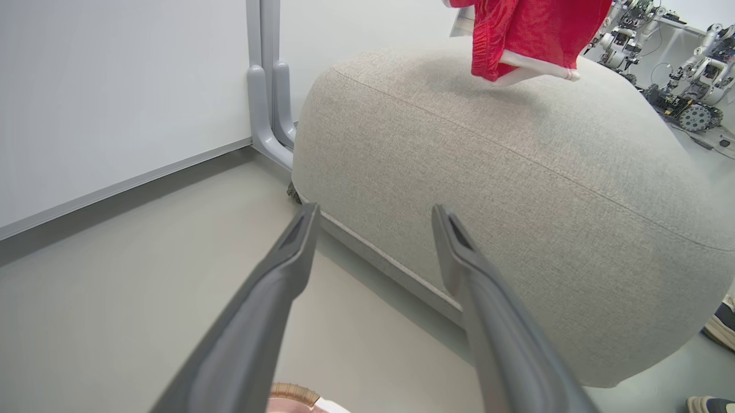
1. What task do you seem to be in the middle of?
I seem to be tidying up laundry, with a red and white garment lying on the upholstered seat.
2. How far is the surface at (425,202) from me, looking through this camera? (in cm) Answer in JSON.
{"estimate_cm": 32.9}
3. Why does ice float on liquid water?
Ice floats because water expands as it freezes, making ice less dense than liquid water.
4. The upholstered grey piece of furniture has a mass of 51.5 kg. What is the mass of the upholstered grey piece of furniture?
The upholstered grey piece of furniture has a mass of 51.5 kg.
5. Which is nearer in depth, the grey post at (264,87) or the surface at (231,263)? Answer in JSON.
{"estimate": "surface at (231,263)"}
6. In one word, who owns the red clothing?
Unknown
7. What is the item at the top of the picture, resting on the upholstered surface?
A red garment with white trim
